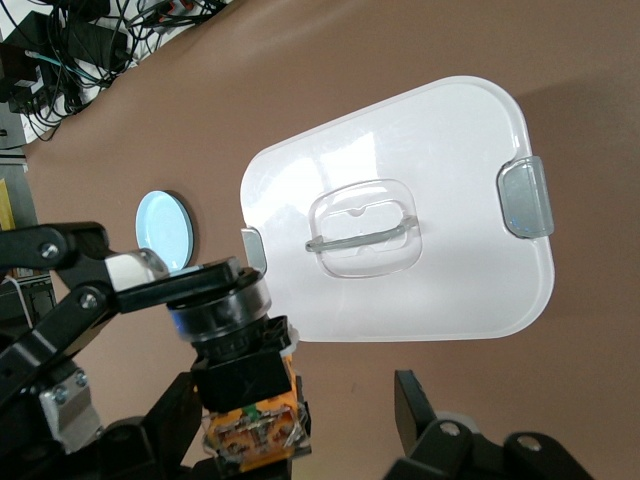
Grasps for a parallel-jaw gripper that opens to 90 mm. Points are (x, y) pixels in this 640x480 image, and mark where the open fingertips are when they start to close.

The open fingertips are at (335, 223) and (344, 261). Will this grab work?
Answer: Yes

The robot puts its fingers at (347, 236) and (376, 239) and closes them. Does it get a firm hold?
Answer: No

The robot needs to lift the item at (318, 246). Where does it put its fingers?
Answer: [[343, 220], [352, 260]]

